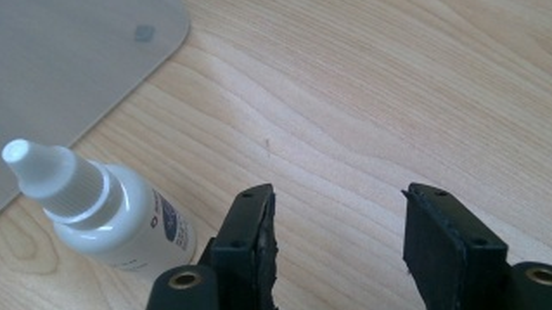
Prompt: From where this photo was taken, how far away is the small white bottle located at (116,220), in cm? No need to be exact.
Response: 11 cm.

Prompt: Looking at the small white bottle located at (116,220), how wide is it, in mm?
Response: 27 mm.

